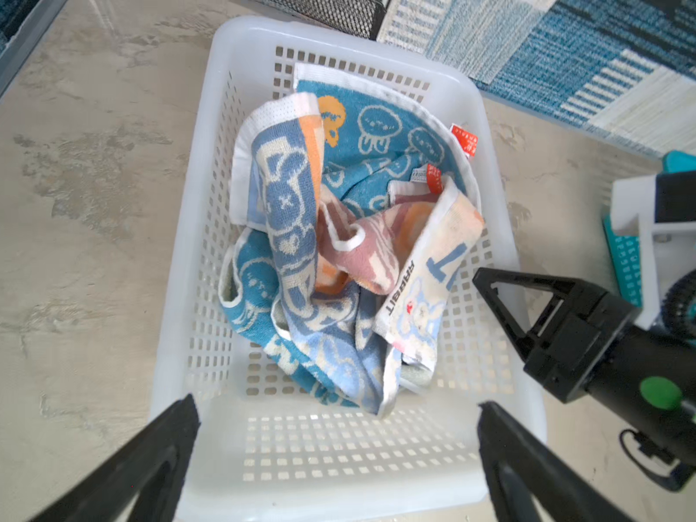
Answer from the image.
Q1. Between the white perforated plastic basket seen at (319, 38) and the point at (39, 170), how far is it (centimeters)? Reply in plain English.
A1. The point at (39, 170) and the white perforated plastic basket seen at (319, 38) are 28.9 centimetres apart.

Q2. Report the depth value at the white perforated plastic basket seen at (319, 38). Measure in centimeters. Reply in plain English.
A2. In this image, the depth of the white perforated plastic basket seen at (319, 38) is roughly 26.0 centimetres.

Q3. Can you estimate how far the point at (133, 224) is from the point at (339, 457) (centimeters)? Reply in plain English.
A3. The segment joining the point at (339, 457) and the point at (133, 224) has a length of 26.6 centimetres.

Q4. Tell me how far into the scene the point at (132, 409) sits, measured from the camera. Measure in centimeters. Reply in plain English.
A4. The camera is separated from the point at (132, 409) by 23.6 centimetres.

Q5. Pick the nearer of the point at (339, 457) and the point at (133, 224). Reply in plain English.
A5. Looking at the point at (339, 457) and the point at (133, 224), the camera sits closer to the point at (339, 457).

Q6. How far is the point at (57, 185) to the point at (132, 409) (centimeters)? Reply in plain English.
A6. The 3D distance between the point at (57, 185) and the point at (132, 409) comes to 20.9 centimetres.

